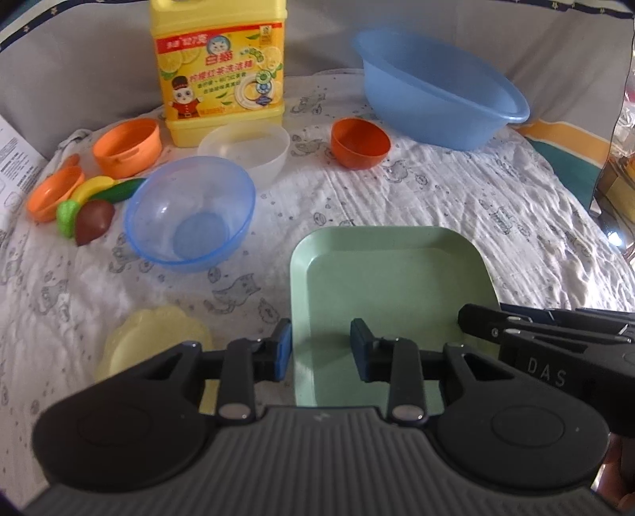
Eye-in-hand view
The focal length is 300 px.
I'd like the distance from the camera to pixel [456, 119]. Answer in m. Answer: 0.30
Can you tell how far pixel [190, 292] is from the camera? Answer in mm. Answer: 205
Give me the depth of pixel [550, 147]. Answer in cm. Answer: 42
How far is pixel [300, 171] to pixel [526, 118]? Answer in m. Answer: 0.30
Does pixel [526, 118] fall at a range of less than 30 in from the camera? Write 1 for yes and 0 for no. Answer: 1
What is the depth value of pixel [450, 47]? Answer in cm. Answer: 39
